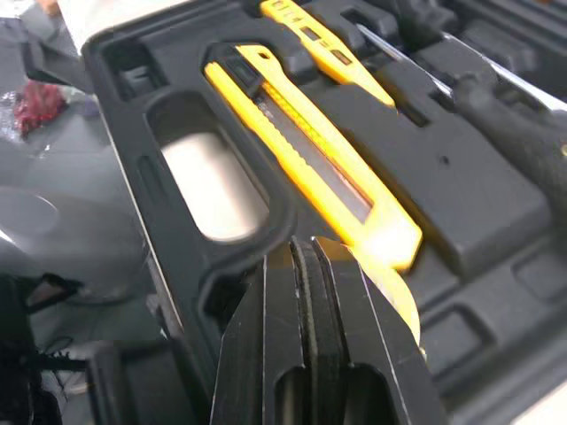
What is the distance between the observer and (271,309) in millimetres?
65

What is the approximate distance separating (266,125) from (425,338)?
10.1 centimetres

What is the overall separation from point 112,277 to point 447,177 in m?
0.36

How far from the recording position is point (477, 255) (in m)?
0.11

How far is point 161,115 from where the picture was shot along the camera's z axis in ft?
0.52

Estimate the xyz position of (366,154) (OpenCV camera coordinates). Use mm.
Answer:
(32, -23, 138)

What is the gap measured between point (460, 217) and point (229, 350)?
0.303ft

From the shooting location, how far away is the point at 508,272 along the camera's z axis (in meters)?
0.11

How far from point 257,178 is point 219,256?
0.114 ft

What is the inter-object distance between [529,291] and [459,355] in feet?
0.10

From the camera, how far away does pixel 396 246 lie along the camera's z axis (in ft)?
0.38

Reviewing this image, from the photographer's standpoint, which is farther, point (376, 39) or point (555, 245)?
point (376, 39)

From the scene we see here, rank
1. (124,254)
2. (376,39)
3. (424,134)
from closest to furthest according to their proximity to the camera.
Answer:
(424,134)
(376,39)
(124,254)

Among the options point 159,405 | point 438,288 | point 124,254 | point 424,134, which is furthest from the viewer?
point 124,254

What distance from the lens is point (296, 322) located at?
6.2 centimetres

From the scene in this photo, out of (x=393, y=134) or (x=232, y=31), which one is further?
(x=232, y=31)

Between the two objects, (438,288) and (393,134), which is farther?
(393,134)

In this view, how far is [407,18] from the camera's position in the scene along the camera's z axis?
18.0 cm

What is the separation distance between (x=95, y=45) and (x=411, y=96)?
0.543 feet

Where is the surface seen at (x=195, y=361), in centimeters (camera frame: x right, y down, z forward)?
(-2.4, 4.0, 9.2)

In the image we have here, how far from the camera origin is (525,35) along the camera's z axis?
0.519 feet

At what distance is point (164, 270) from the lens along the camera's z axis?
0.357 feet

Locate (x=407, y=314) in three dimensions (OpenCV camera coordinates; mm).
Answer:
(32, 26, 90)
